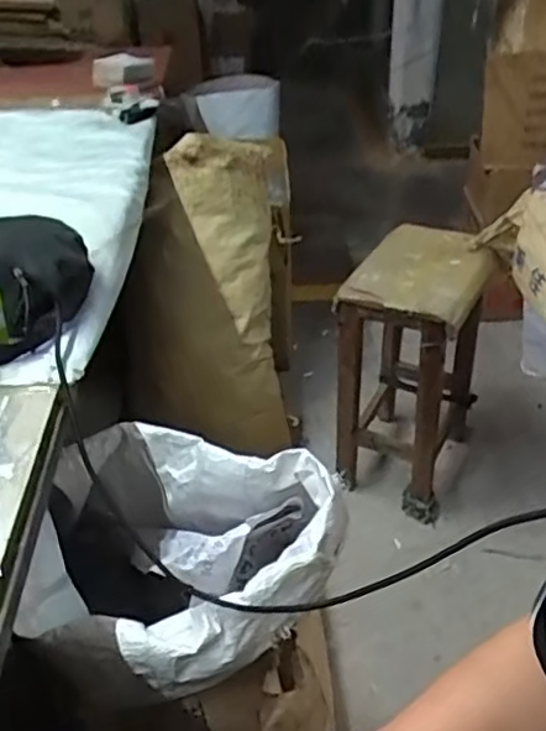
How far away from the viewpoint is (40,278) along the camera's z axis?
741 millimetres

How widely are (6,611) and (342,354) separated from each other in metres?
1.047

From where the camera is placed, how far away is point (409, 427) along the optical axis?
1889 millimetres

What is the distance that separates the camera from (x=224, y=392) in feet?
5.453

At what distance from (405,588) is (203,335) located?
0.710 metres

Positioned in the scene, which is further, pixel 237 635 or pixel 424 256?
pixel 424 256

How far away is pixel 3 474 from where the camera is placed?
0.556m

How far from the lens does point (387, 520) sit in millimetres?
1691

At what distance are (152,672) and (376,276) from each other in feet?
3.263

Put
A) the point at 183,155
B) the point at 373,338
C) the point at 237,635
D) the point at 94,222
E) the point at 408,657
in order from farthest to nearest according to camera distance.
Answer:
the point at 373,338
the point at 183,155
the point at 408,657
the point at 94,222
the point at 237,635

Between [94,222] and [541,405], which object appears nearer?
[94,222]

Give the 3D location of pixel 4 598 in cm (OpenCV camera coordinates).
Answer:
(-17.8, 15.4, 46.5)

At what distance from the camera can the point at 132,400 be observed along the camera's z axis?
1573 mm

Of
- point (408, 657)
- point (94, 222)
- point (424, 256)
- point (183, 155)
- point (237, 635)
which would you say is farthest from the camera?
point (183, 155)

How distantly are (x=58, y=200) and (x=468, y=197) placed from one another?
1757 millimetres

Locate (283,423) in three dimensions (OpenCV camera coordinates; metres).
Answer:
(0.026, 0.143, 1.736)

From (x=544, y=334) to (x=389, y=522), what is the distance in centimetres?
78.7

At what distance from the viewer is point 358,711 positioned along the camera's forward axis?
4.017 ft

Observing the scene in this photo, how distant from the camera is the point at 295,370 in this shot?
2265mm

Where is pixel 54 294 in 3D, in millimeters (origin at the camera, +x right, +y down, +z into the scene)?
(-232, -74, 761)

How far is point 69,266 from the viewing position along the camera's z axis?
76.5 centimetres

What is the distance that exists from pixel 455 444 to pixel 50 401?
1368 millimetres

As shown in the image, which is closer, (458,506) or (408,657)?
(408,657)
